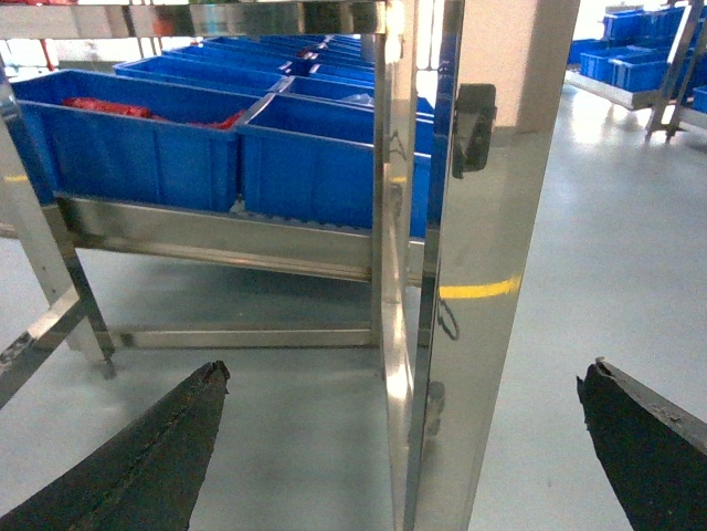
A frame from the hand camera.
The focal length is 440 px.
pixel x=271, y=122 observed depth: 104 cm
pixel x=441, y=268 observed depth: 19 cm
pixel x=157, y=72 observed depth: 139 cm
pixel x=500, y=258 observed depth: 19 cm
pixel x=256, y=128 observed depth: 81 cm
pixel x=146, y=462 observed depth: 7 cm
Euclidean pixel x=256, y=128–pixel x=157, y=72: 82 cm
